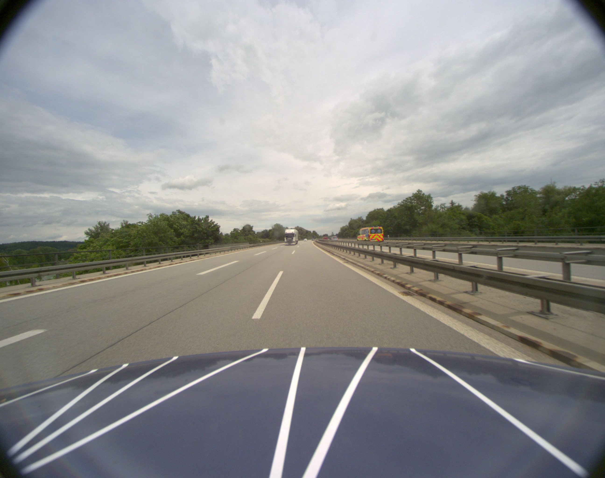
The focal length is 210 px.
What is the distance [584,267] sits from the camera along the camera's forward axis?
373 centimetres

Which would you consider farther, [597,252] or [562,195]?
[562,195]

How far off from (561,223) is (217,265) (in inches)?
1620

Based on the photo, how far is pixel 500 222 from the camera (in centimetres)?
5836

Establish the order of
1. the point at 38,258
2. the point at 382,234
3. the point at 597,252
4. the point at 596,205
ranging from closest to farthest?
1. the point at 38,258
2. the point at 597,252
3. the point at 382,234
4. the point at 596,205

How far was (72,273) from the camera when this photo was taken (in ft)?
27.7

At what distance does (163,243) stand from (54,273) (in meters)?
38.3

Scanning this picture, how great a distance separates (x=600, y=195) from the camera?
40.0m

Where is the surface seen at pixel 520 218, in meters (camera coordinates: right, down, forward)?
(57.09, -5.99, 55.99)

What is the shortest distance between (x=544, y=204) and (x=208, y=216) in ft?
354

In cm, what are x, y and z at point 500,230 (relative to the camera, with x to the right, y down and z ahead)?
(5338, -307, 5769)

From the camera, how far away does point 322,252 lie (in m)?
23.7

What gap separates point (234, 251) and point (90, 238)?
7740cm

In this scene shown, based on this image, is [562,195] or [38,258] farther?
[562,195]

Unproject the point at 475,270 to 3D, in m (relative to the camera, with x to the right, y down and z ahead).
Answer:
(5.36, 0.91, 6.61)

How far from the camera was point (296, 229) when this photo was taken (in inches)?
2135

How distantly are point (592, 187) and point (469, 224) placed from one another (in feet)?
69.6

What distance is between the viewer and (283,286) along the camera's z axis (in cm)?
743

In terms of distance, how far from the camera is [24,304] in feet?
19.6

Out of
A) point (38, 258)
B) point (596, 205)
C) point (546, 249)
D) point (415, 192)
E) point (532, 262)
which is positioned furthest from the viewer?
point (415, 192)

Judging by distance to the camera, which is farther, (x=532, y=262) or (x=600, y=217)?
(x=600, y=217)

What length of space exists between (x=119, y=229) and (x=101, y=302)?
245 ft

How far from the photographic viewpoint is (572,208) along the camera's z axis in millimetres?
44967
